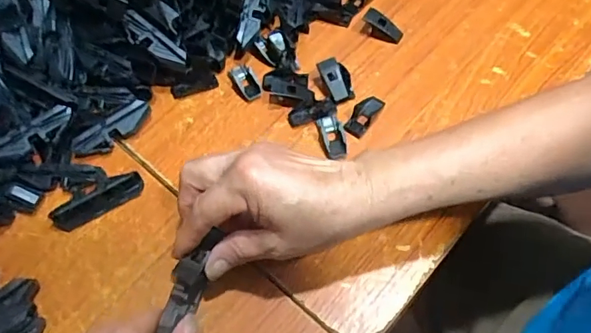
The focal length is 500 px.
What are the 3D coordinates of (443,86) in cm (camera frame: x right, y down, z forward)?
(13.4, -7.2, 44.8)

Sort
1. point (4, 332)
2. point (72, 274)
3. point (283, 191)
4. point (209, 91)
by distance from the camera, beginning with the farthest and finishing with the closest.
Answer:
1. point (209, 91)
2. point (72, 274)
3. point (4, 332)
4. point (283, 191)

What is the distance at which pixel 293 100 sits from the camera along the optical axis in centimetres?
44.0

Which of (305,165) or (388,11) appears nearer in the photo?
(305,165)

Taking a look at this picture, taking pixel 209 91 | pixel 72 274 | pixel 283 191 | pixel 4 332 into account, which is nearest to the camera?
pixel 283 191

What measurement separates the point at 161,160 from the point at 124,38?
11.9 centimetres

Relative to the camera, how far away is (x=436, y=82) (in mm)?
451

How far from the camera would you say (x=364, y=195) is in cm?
30.9

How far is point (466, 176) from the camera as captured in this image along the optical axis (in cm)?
30.8

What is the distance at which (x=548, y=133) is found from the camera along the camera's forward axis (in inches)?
12.10

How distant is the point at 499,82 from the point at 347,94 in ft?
0.457

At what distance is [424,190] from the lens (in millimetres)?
308

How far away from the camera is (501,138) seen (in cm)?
31.1

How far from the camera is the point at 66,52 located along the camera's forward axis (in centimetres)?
43.9

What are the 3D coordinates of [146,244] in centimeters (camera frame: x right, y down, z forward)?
(-11.7, 6.1, 38.8)

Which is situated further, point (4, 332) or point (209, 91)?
point (209, 91)

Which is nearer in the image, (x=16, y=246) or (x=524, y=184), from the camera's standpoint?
(x=524, y=184)

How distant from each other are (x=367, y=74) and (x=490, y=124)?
0.163 m

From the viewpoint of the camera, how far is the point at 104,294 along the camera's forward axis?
37.4 centimetres

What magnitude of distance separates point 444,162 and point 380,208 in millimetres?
49

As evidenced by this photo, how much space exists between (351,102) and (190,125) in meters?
0.145

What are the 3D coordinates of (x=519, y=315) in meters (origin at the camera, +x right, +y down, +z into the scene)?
(0.190, 0.126, 0.421)

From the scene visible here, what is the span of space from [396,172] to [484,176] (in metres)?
0.054
